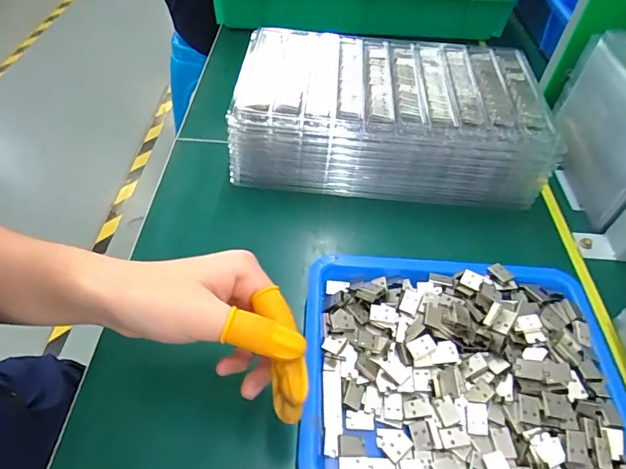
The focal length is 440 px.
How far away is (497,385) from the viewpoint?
11.46 inches

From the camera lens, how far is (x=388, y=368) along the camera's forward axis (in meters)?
0.30

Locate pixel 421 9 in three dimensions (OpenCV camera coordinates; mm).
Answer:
(149, -311, 607)

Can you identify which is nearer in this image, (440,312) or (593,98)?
(440,312)

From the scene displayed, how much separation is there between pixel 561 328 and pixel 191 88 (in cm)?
117.0

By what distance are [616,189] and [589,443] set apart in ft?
0.79

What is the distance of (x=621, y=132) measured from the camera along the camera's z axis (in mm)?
428

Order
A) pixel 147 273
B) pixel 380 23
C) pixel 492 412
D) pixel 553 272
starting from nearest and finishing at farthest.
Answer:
pixel 147 273 < pixel 492 412 < pixel 553 272 < pixel 380 23

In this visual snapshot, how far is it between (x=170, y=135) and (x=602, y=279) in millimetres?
1674

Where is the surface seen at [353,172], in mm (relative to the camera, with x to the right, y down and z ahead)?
(39, -59, 418)

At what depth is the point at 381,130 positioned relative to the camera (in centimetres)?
38.8

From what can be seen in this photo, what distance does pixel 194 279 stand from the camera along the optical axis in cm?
23.9

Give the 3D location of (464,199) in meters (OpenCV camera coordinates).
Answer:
(0.149, -0.035, 0.433)

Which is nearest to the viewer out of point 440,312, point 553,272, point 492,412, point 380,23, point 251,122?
point 492,412

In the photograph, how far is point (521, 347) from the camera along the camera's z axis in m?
0.31

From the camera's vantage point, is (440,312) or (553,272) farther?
(553,272)

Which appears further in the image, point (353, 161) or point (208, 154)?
point (208, 154)

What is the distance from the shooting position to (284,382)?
23.4 cm

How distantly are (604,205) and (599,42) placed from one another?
0.16 metres

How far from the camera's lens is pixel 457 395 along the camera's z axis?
29.2cm

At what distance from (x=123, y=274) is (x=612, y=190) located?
422 mm

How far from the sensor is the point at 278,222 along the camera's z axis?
1.500ft

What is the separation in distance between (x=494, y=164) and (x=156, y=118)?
163.5 centimetres
